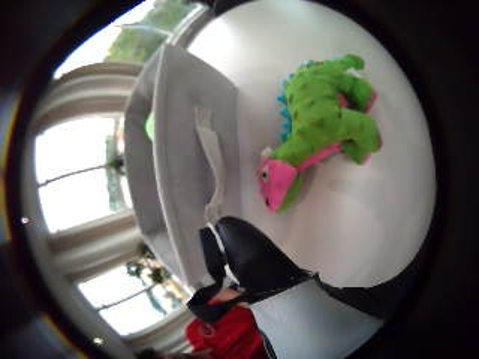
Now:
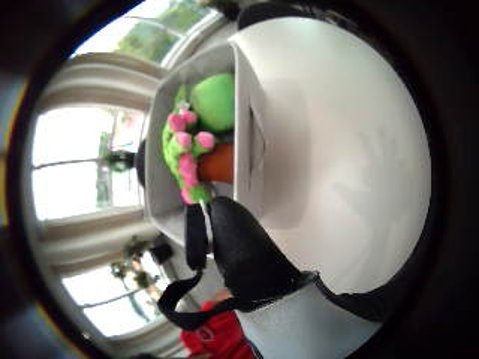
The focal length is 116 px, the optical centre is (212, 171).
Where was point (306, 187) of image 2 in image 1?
[295, 209]
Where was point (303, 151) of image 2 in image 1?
hidden
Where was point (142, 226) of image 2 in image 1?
hidden
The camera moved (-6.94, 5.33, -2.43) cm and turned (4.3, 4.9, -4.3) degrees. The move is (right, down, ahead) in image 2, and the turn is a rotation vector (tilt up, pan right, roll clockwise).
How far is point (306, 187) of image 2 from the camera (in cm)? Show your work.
In image 1: (295, 209)
Lens distortion: too large to triangulate
Estimated depth ≈ 19.3 cm
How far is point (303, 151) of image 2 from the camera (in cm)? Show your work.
In image 1: hidden, so can't triangulate
Estimated depth ≈ 19.5 cm
